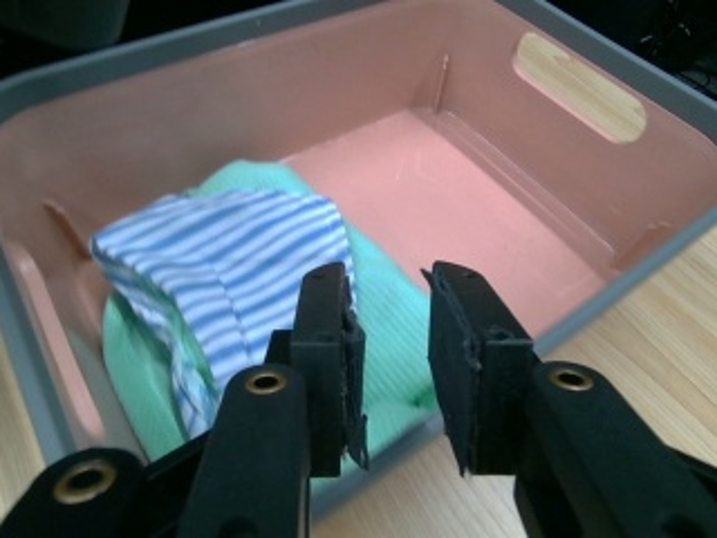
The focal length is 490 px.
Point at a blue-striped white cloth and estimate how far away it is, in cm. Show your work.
Pixel: (205, 258)
Edge pixels: (153, 330), (343, 228)
Span in the image = √((343 - 153)² + (330 - 228)²) = 216 px
Actual span ≈ 9.2 cm
Distance from the camera = focal length · actual span / span in the image = 490 · 9.2 / 216 = 20.9 cm
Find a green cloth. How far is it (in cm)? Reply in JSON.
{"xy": [390, 297], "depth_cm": 20.6}
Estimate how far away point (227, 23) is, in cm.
21.8
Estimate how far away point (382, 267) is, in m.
0.216
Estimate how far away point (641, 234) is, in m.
0.246
